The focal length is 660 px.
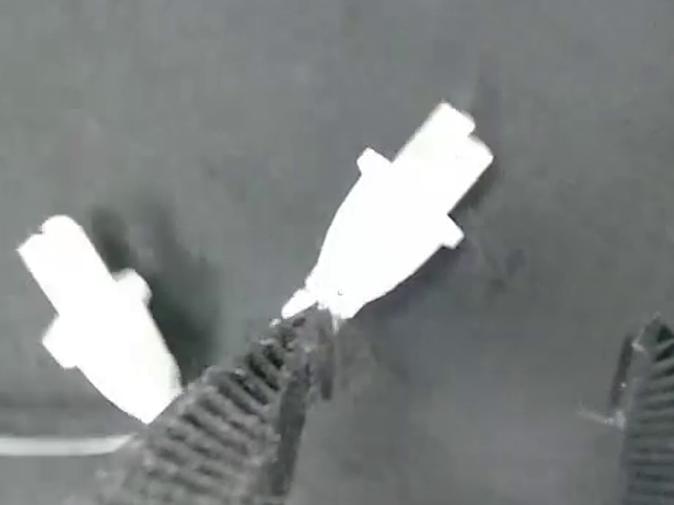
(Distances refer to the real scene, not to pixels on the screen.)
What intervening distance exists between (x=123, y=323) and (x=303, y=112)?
0.052 m

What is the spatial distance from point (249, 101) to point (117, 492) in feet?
0.242

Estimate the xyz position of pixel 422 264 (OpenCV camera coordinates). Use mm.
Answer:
(17, 2, 133)

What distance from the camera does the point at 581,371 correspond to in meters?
0.137

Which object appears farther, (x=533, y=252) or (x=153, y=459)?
(x=533, y=252)

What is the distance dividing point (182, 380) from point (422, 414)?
0.051 m

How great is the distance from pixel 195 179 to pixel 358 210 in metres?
0.033

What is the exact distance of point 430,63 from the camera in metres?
0.125

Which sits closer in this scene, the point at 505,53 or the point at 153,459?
the point at 153,459

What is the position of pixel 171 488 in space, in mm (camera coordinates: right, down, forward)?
(-21, 30, 87)

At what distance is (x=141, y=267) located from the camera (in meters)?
0.136

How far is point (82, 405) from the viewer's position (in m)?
0.142

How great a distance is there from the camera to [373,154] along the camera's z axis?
0.129 meters

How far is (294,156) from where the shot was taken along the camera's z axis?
5.12 inches

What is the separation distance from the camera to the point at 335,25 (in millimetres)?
125

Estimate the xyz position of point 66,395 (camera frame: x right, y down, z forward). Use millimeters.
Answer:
(-56, 29, 142)

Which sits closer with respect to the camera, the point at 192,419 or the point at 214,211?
the point at 192,419

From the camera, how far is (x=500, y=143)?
0.128 meters

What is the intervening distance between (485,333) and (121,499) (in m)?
0.078

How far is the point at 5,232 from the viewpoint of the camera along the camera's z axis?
0.444 ft

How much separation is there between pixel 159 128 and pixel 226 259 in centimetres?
2.9
